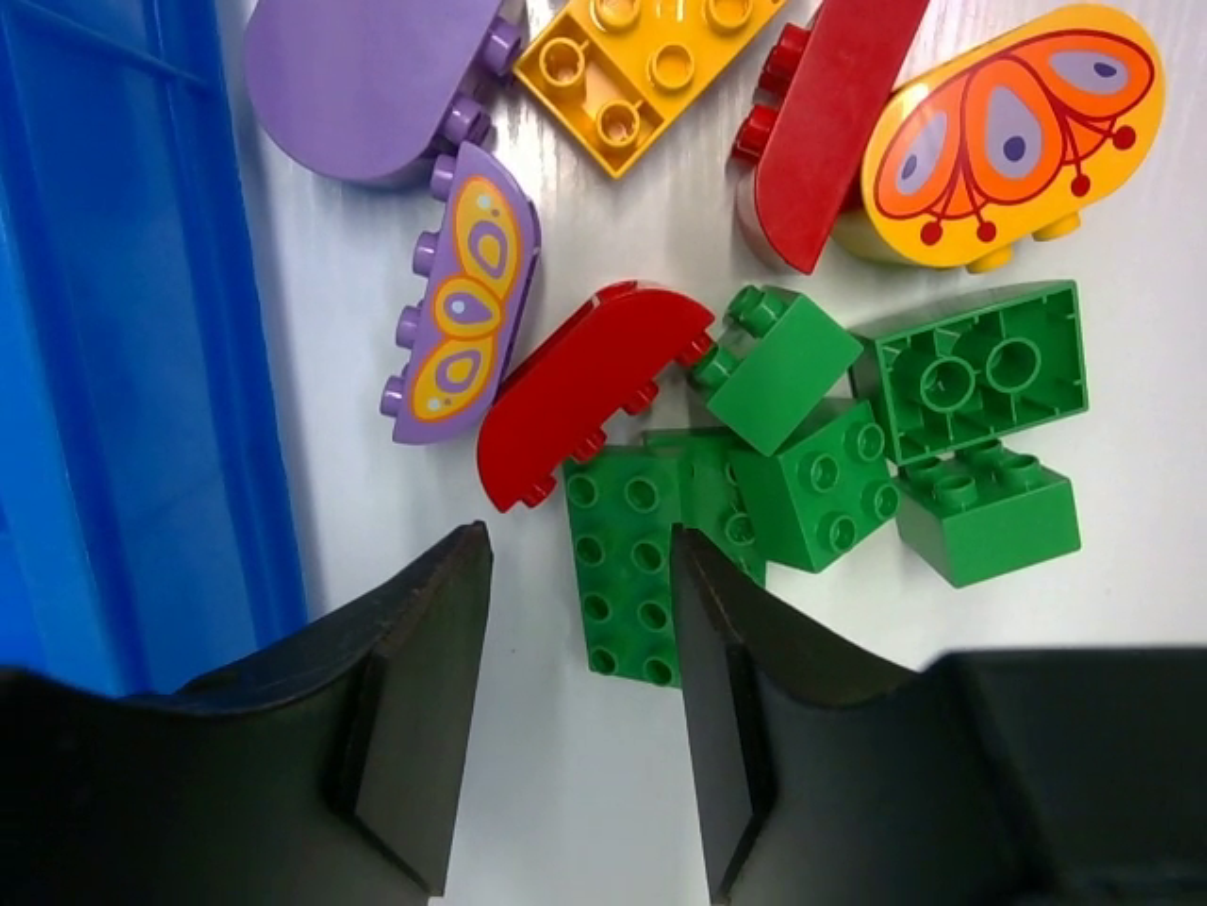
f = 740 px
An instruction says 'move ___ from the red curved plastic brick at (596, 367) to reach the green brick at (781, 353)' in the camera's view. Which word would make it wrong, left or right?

Left.

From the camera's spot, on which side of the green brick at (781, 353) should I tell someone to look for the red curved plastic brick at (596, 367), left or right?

Left.

